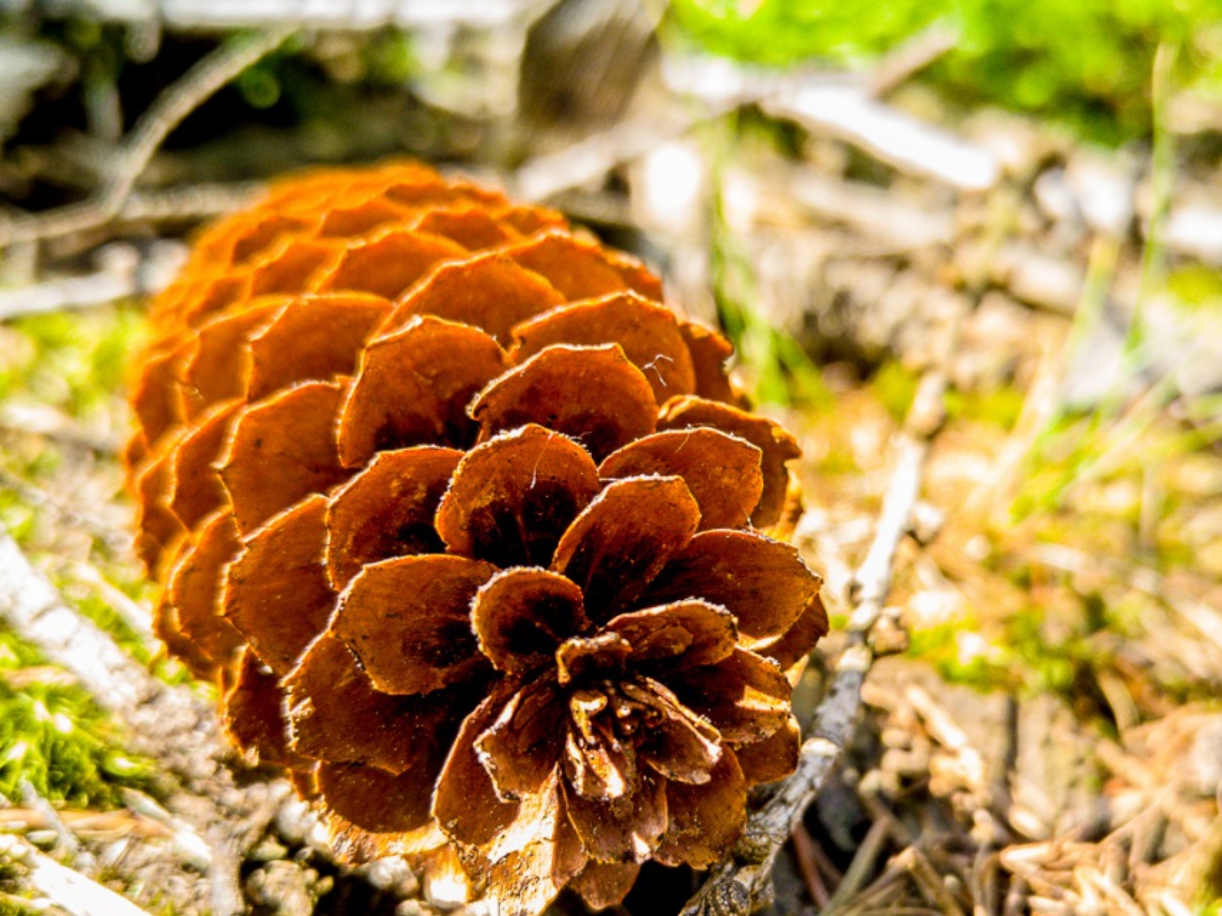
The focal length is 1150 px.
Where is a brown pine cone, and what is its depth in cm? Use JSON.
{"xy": [472, 535], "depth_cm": 7.8}
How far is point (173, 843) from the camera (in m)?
0.088
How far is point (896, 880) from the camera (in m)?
0.098
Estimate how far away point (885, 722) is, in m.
0.109
